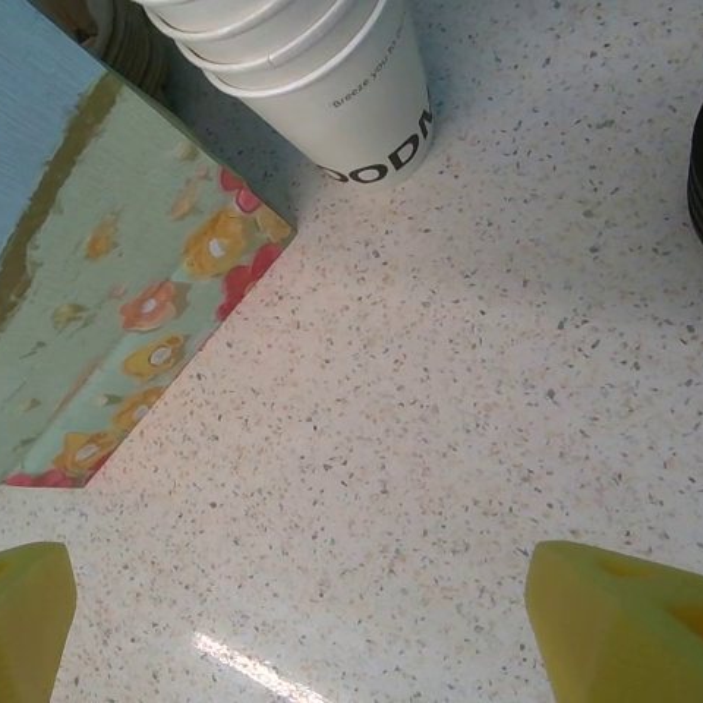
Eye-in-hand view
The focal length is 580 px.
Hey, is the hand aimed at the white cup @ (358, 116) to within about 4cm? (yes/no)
no
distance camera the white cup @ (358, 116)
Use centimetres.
around 23.9cm
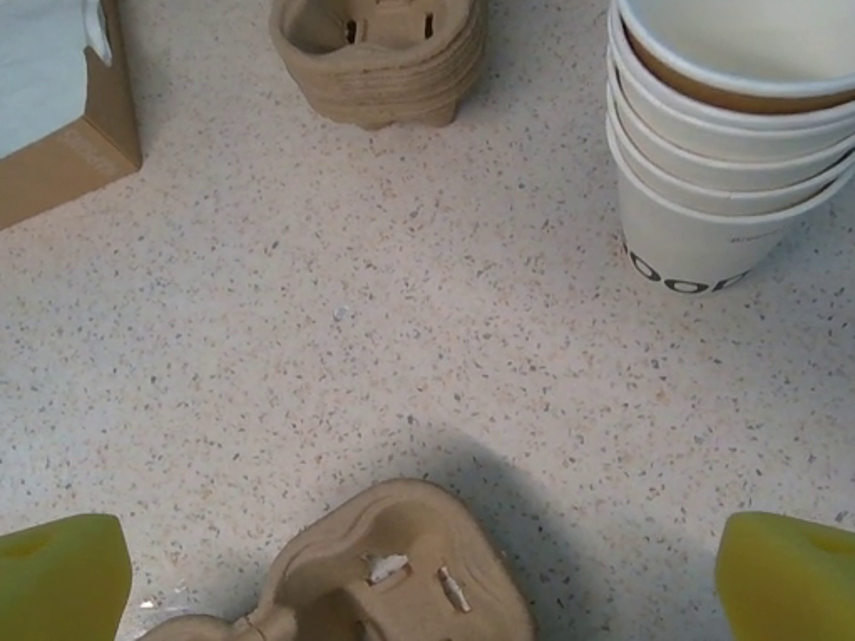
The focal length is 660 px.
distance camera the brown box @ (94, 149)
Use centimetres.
around 40.8cm
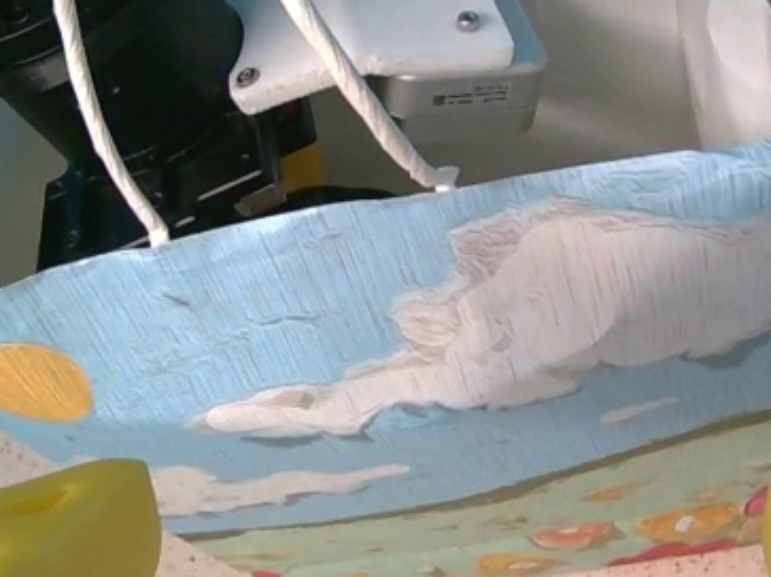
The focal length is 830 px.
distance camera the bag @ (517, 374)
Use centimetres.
around 20.1cm
